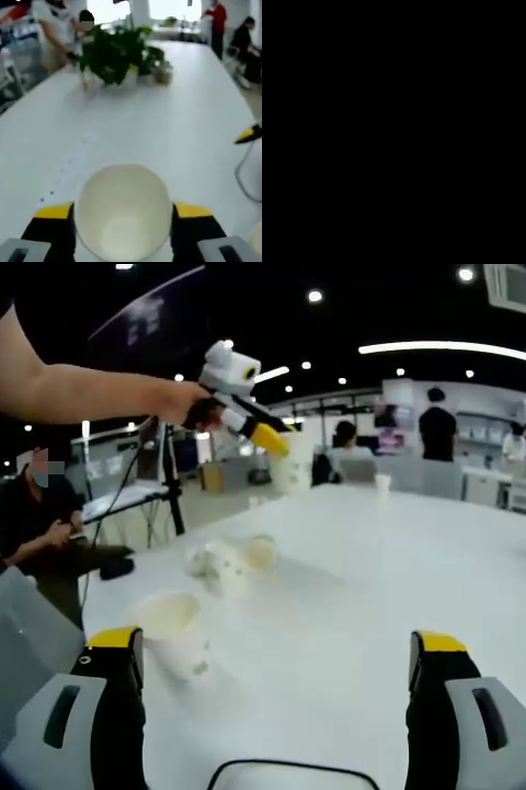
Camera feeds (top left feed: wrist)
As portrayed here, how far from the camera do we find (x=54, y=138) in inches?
21.33

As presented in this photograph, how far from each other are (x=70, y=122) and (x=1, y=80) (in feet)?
7.61

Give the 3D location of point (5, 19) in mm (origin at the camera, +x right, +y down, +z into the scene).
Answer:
(-3715, -3429, 3070)

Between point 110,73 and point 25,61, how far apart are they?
6.993 feet

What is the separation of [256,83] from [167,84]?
8.598 ft

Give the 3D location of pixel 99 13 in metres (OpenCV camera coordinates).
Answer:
(-1.002, -4.047, 4.618)

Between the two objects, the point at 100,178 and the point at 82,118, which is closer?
the point at 100,178

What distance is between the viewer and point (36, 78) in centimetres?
169.8

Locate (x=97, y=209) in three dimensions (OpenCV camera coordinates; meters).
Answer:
(-0.022, 0.055, 0.105)

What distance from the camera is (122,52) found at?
559 mm

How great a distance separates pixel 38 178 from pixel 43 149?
4.80 inches

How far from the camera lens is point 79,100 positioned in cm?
74.1

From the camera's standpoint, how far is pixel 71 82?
93.4 centimetres

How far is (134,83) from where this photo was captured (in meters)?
0.78

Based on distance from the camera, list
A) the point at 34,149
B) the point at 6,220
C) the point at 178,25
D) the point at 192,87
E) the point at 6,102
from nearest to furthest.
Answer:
the point at 6,220 < the point at 34,149 < the point at 192,87 < the point at 6,102 < the point at 178,25

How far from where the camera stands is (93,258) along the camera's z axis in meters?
0.25

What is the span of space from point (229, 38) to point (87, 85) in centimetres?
314.4

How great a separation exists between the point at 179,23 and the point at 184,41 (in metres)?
1.24

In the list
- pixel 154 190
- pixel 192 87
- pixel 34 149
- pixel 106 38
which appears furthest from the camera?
pixel 192 87

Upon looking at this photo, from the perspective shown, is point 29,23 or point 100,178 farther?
point 29,23

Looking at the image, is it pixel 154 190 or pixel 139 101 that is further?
pixel 139 101

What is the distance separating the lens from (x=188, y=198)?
34.7 cm

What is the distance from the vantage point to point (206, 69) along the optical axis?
0.96 meters
